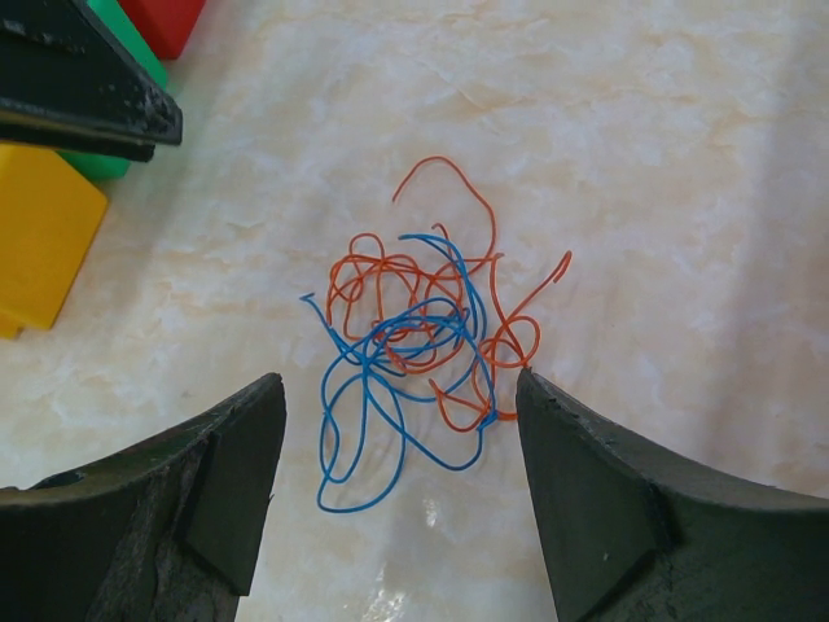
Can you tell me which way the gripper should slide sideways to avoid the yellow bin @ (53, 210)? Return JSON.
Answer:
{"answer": "right"}
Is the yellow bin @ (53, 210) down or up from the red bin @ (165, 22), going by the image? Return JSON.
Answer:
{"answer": "down"}
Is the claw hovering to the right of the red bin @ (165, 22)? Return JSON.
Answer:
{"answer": true}
